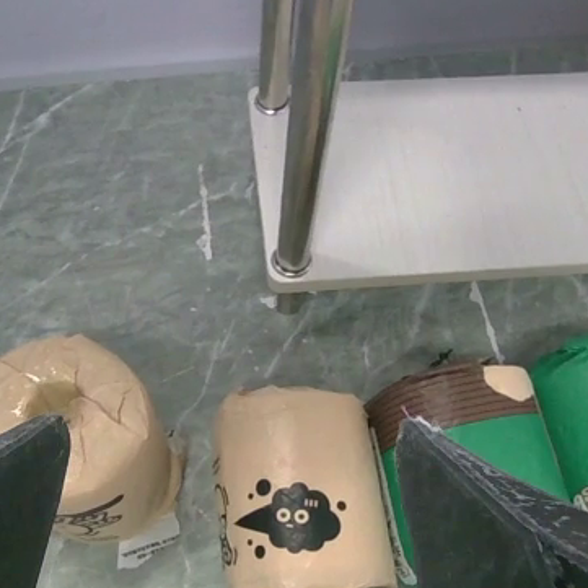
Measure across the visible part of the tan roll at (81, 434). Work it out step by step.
Real size ≈ 15.0 cm
Edges: (11, 352), (154, 520)
Size in the image = √((154 − 11)² + (520 − 352)²) = 221 px
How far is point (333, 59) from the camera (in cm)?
30.4
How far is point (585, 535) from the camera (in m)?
0.085
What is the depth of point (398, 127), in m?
0.535
